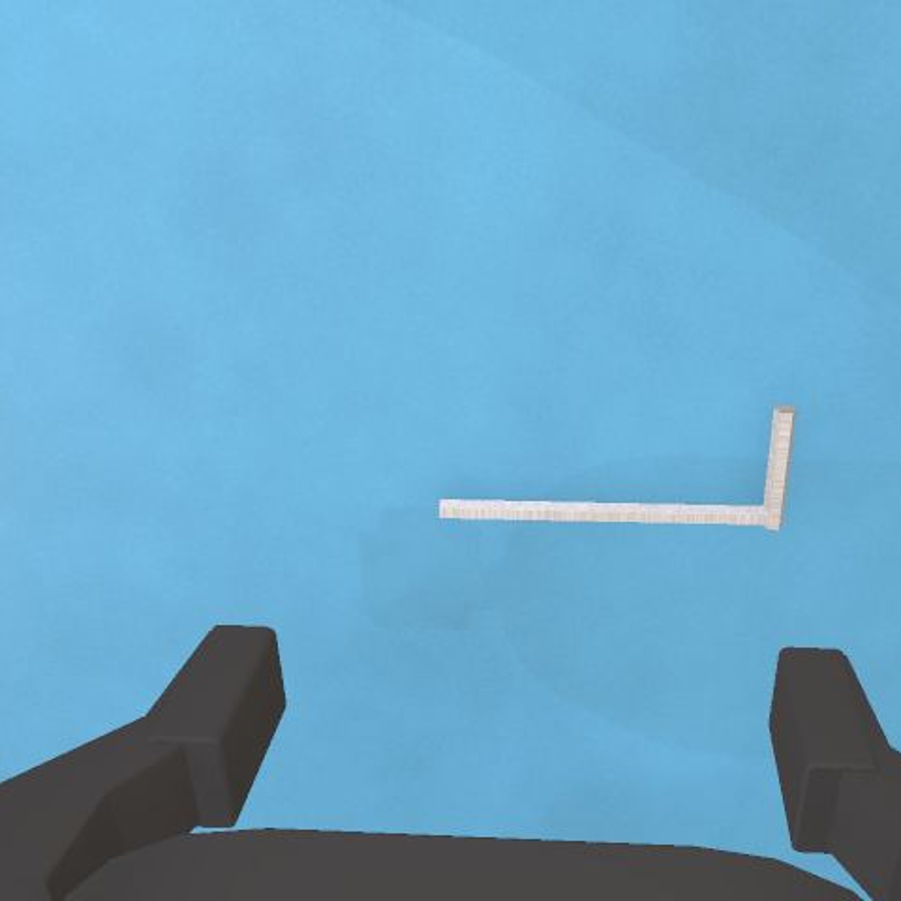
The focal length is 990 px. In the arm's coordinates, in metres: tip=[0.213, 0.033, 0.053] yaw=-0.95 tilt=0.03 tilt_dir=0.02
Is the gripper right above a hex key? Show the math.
Hex key: at (656, 511)
Going straight down, the gripper lands at: (541, 521)
Error right in the picture: about 0.023 m
Error up in the picture: about 0.005 m
Picture right, in the arm's axes = (cos(yaw), sin(yaw)) = (cos(-0.95), sin(-0.95)) = (0.582, -0.813)
Picture up, in the arm's axes = (-sin(yaw), cos(yaw)) = (0.813, 0.582)
Move = error right * picture right + error up * picture up = 0.023 * (0.582, -0.813) + 0.005 * (0.813, 0.582) = (0.017, -0.016) m
New position = tip + move = (0.213, 0.033) + (0.017, -0.016) = (0.230, 0.017) m
Distance to move = sqrt(0.017^2 + (-0.016)^2) = 0.023 m
Lined up (within 0.02 m)? 0.023 >= 0.02, so no
